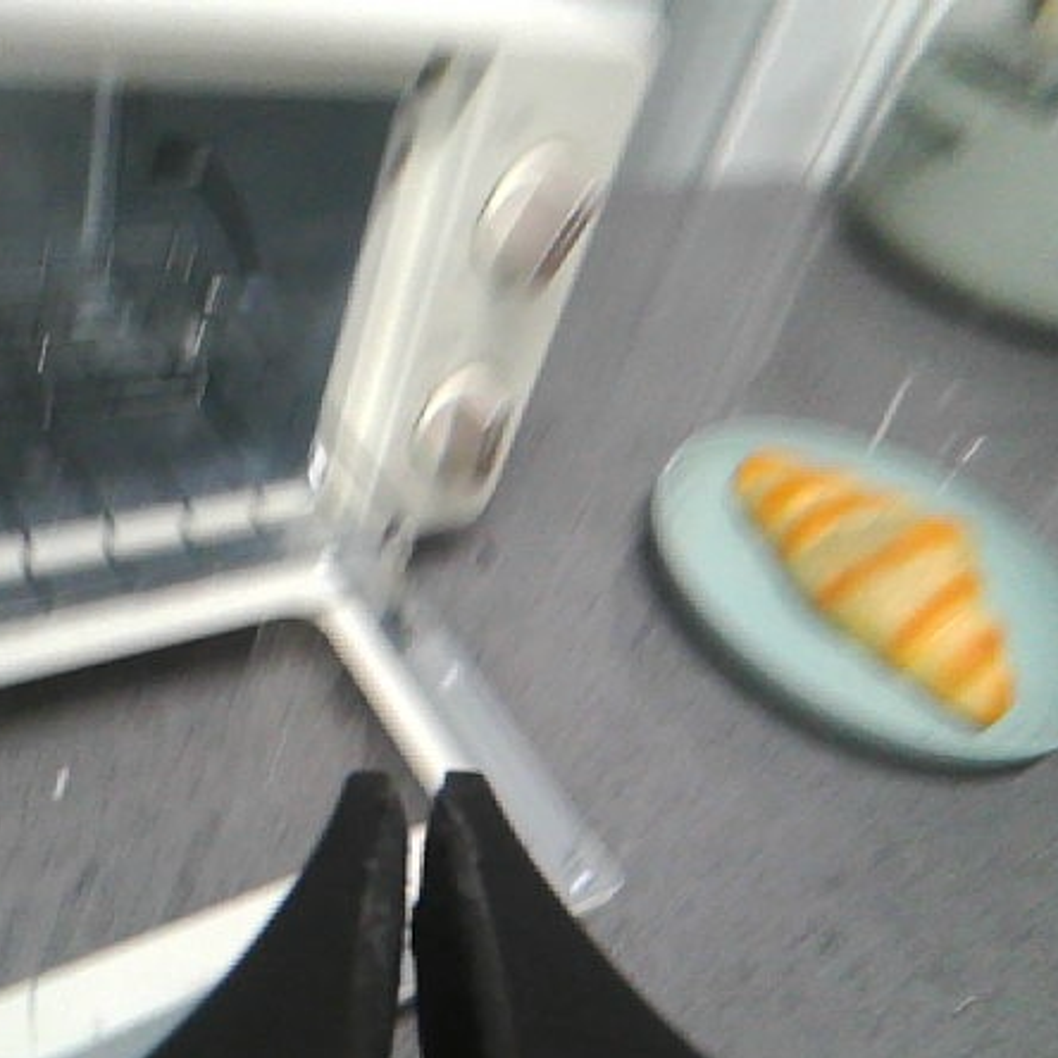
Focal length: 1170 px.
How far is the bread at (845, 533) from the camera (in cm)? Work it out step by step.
Real span ≈ 13.8 cm
Opposite edges: (746, 460), (1006, 653)
Span in pixels = √((1006 − 746)² + (653 − 460)²) = 324 px
Distance = focal length × real span / span in pixels = 1170 × 13.8 / 324 = 49.8 cm
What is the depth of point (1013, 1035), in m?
0.359
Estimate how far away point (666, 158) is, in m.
0.866
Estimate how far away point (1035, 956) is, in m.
0.385
